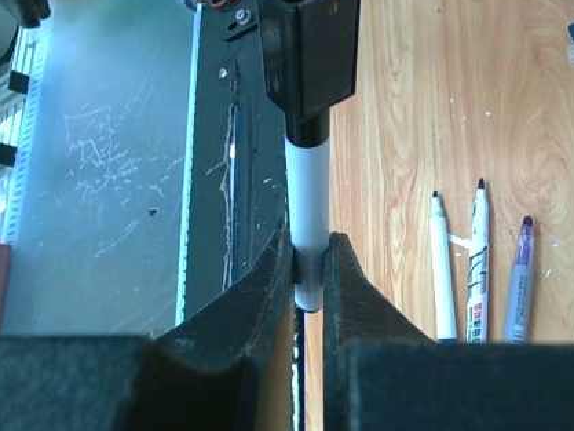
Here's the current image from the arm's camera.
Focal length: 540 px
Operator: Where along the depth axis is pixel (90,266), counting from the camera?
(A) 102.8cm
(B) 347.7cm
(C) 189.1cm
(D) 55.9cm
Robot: D
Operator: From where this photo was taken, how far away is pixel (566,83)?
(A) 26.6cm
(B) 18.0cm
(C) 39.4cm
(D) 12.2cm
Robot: A
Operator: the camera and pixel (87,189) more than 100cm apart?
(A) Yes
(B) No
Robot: B
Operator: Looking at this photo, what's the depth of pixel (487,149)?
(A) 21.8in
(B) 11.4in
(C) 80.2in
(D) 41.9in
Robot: B
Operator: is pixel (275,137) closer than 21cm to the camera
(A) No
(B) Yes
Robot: A
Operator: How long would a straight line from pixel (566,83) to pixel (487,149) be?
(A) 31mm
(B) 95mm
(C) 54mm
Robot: C
